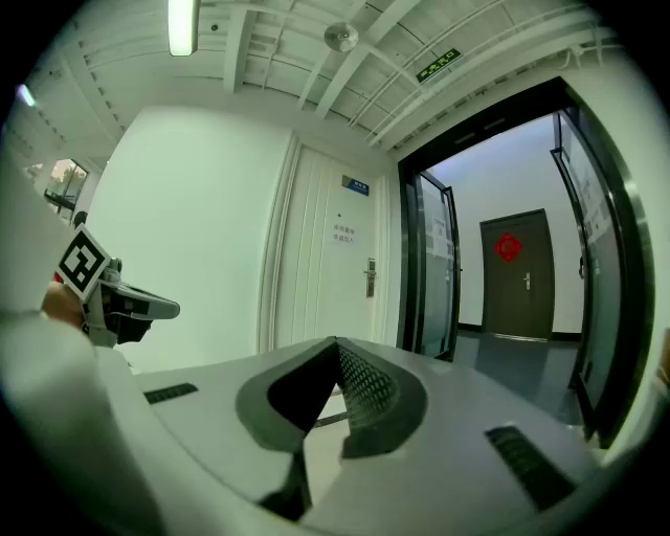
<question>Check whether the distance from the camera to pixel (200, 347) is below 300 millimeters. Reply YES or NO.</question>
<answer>NO</answer>
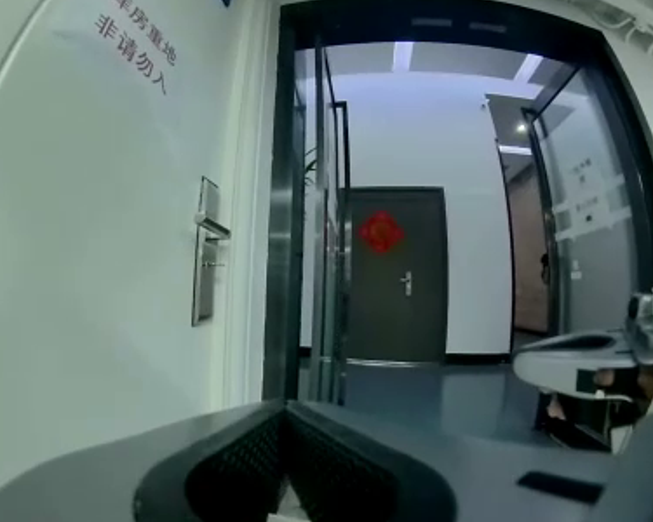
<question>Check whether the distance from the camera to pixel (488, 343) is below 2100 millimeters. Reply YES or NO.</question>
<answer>NO</answer>
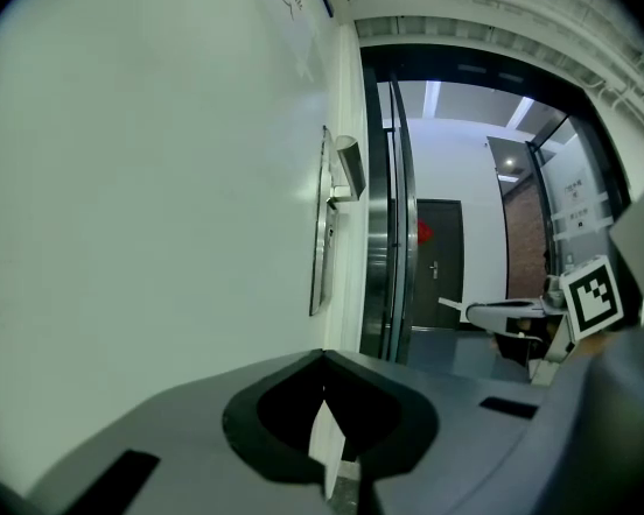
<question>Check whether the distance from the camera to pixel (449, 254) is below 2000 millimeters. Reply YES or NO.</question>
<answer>NO</answer>
